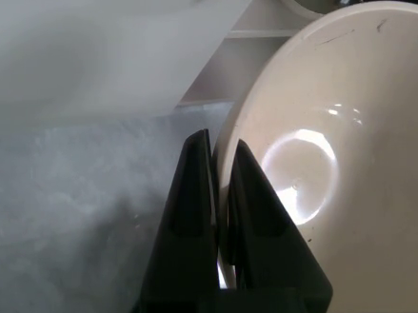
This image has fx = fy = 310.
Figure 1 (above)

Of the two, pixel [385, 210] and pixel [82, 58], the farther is pixel [82, 58].
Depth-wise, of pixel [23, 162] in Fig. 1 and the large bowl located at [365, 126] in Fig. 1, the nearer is the large bowl located at [365, 126] in Fig. 1.
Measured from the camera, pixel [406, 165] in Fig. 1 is 16.7 cm away.
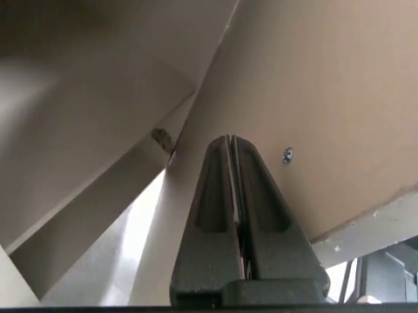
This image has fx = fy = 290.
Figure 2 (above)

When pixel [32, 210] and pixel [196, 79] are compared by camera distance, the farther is pixel [196, 79].
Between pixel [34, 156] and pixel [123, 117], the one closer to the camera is pixel [34, 156].
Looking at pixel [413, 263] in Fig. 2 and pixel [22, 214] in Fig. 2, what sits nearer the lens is pixel [22, 214] in Fig. 2.
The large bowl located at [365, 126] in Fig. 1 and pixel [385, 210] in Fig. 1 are 4.7 cm apart.
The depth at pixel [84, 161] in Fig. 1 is 70.2 cm.
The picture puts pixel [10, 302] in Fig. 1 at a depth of 62.2 cm.
